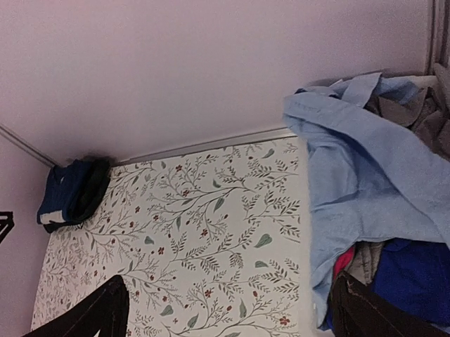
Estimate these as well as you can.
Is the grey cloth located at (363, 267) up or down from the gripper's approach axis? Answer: down
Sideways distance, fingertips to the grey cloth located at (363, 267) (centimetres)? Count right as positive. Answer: 13.5
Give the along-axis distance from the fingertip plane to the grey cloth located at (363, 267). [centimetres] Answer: 7.3
